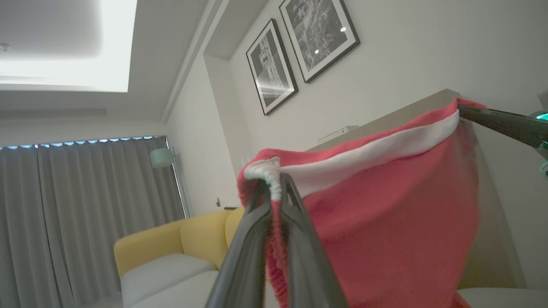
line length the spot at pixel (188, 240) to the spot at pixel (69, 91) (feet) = 7.0
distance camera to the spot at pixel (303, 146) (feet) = 5.0
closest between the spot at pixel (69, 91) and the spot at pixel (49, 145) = spot at pixel (69, 91)
